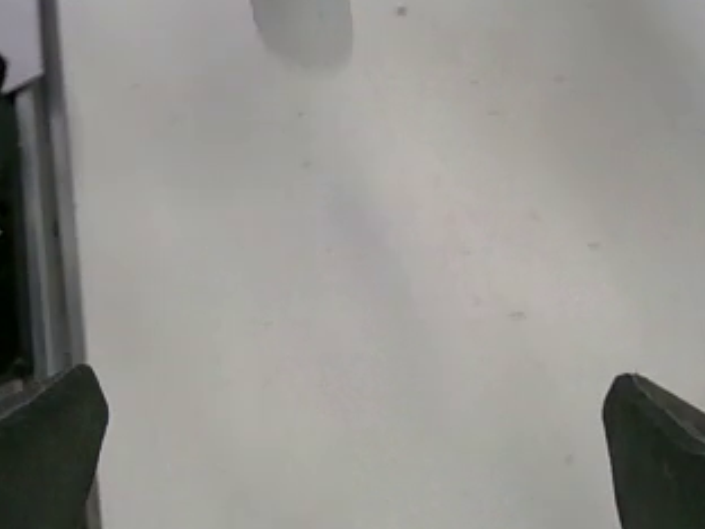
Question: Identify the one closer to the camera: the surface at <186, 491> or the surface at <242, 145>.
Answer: the surface at <186, 491>

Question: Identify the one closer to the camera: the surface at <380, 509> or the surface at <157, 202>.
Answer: the surface at <380, 509>

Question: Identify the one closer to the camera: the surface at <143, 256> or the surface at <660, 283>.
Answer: the surface at <660, 283>

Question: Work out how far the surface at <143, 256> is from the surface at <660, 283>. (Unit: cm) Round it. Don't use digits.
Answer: twenty-six centimetres

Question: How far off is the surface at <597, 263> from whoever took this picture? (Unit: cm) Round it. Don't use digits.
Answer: thirty-seven centimetres

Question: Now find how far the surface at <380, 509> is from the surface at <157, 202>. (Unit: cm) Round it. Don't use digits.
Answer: twenty-two centimetres

